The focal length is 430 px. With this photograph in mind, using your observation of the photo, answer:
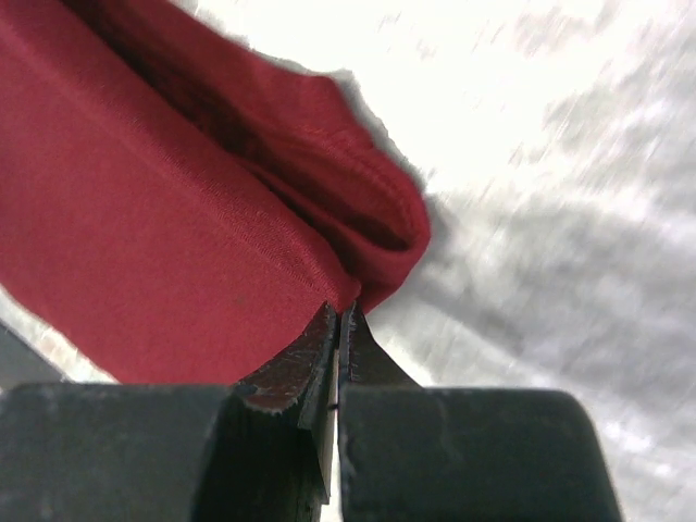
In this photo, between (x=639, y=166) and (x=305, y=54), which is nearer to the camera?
(x=639, y=166)

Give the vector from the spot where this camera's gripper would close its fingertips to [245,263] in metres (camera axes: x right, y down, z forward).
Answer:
(-0.042, -0.016, 0.031)

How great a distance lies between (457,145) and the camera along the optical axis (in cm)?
13.3

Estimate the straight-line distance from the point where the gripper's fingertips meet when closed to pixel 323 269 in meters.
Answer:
0.02

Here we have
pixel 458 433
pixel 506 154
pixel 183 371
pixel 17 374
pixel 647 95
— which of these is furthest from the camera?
pixel 17 374

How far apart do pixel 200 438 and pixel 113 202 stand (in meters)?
0.20

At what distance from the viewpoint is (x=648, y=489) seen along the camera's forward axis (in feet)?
0.51

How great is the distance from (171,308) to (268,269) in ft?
0.24

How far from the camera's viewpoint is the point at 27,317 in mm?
347

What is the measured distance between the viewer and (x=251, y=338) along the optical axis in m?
0.20

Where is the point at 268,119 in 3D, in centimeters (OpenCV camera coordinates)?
(-3.1, -4.9, 15.0)

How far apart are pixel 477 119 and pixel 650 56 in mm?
44

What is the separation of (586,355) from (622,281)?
0.099ft

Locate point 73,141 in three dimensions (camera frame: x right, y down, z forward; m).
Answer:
(-0.131, -0.054, 0.196)

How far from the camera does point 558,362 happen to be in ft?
0.49

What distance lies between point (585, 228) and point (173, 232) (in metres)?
0.16

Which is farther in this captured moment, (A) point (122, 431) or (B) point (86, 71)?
(B) point (86, 71)

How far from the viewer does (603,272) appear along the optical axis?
0.424ft

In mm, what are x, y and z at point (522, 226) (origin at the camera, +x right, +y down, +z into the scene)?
(52, -10, 134)

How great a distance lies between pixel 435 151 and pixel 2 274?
0.971ft

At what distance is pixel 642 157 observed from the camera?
0.11 metres

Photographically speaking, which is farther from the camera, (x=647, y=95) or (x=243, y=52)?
(x=243, y=52)

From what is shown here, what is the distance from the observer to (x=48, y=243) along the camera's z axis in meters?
0.24

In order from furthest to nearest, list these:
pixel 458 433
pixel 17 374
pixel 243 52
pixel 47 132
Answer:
pixel 17 374
pixel 47 132
pixel 243 52
pixel 458 433

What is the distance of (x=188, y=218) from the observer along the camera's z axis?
0.603 ft

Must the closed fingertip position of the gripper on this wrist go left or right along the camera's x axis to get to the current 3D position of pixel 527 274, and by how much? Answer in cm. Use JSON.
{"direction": "right", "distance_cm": 6.2}

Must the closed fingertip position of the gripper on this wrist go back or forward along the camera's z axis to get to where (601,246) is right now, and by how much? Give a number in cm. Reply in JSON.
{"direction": "back", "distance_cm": 2.3}
